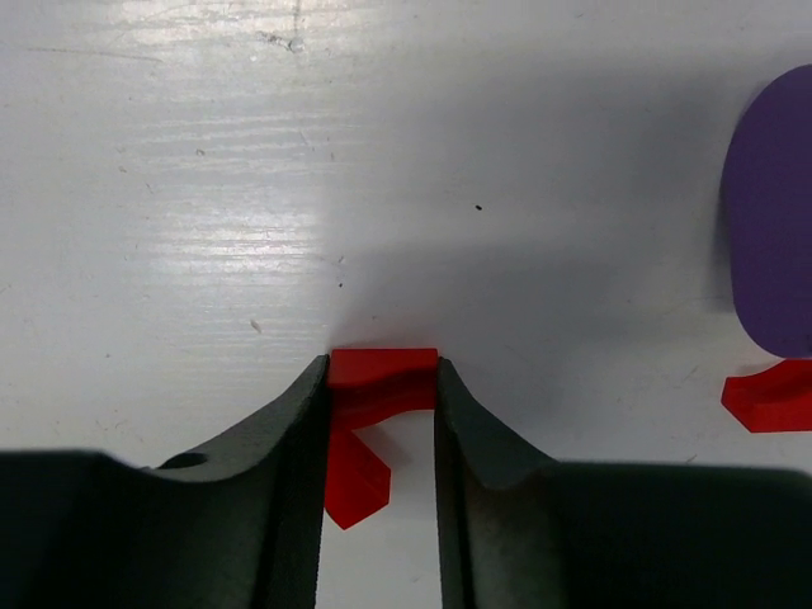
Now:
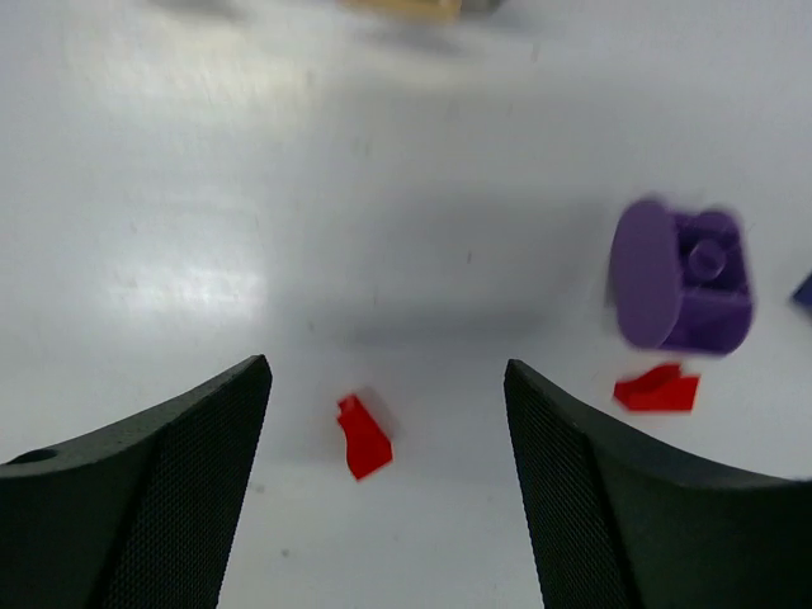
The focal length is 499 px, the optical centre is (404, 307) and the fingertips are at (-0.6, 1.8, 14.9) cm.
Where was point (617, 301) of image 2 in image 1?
[732, 259]
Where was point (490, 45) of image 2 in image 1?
out of view
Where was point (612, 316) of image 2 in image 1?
[724, 281]
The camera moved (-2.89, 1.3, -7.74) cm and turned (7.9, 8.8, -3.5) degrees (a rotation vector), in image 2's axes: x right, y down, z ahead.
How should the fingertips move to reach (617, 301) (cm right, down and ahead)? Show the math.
Match in image 1: (732, 259)
Lens distortion: small
With the camera's turn undone = (732, 259) rotated by (-7.9, -8.8, 3.5) degrees = (631, 345)
Parallax in y = 345 − 301 = 44 px
Pixels from centre = 345 − 307 = 38 px
Depth = (focal length × move down − pixels from centre × move ahead) / parallax = (499 × 1.3 − 38 × (-7.74)) / 44 = (648.7 − (-294.12)) / 44 = 942.82 / 44 = 21.4 cm
Right of the camera = (x − centre x) × depth / focal length = (617 − 404) × 21.4 / 499 = 9.1 cm
Down from the camera = (y − centre y) × depth / focal length = (301 − 307) × 21.4 / 499 = -0.3 cm
Offset = (right, down, depth) − fingertips = (9.1, -0.3, 21.4) − (-0.6, 1.8, 14.9) = (9.7, -2.1, 6.5) cm
Is that point where the fingertips would close? no
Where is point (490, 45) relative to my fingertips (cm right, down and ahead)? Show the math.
Match in image 1: out of view, so can't triangulate
Depth by eye ≈ 18.9 cm
Right of the camera ≈ 3.3 cm
Down from the camera ≈ -10.1 cm
Offset = (right, down, depth) − fingertips = (3.3, -10.1, 18.9) − (-0.6, 1.8, 14.9) = (3.9, -11.9, 4.0) cm
Is that point where the fingertips would close? no
